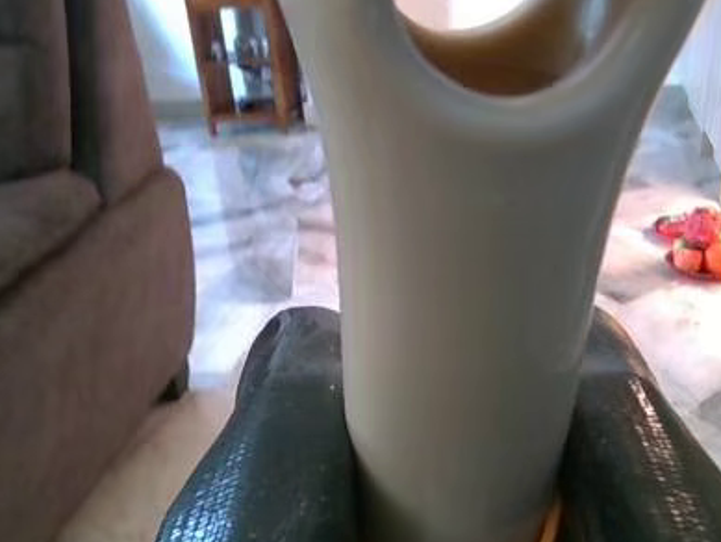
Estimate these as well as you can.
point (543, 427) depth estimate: 2.4 in
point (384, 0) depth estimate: 2.6 in
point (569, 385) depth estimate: 2.4 in
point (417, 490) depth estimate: 2.5 in
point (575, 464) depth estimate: 2.7 in
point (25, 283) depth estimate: 37.6 in
